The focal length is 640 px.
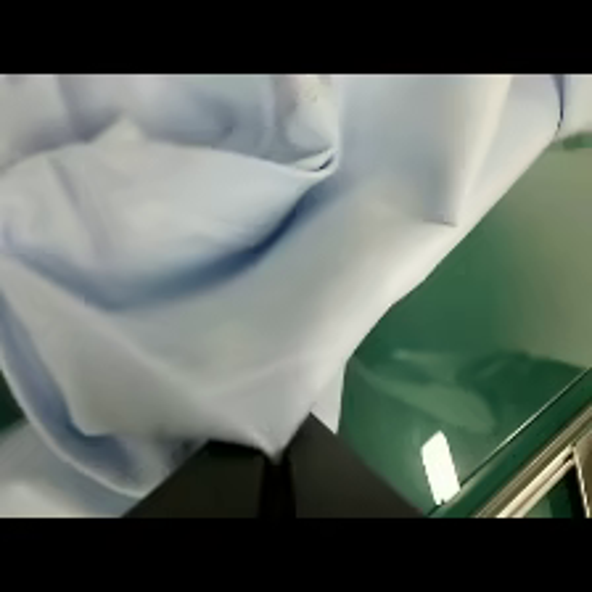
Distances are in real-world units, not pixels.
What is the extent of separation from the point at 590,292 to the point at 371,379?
0.242m

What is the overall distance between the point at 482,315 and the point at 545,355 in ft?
0.304

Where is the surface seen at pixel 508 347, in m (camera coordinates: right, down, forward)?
(0.181, 0.032, 0.493)

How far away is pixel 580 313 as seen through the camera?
53.6 centimetres

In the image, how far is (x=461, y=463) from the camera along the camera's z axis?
19.15 inches

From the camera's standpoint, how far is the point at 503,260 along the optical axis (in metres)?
0.471

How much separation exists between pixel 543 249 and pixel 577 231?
4.5 centimetres

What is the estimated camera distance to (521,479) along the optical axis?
52.8 cm

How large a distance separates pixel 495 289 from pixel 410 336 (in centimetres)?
8.7

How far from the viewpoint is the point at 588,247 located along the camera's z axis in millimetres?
524

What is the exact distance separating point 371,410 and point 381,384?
0.75 inches

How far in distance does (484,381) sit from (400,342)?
9.8 centimetres

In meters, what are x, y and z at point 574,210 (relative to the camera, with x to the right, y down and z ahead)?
(0.238, -0.077, 0.505)

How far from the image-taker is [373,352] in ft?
1.378

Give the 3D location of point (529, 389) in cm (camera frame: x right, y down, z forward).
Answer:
(20.7, 6.8, 51.7)

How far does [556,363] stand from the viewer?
1.742 ft

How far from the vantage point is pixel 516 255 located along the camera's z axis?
0.478 metres

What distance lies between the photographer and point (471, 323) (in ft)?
1.525
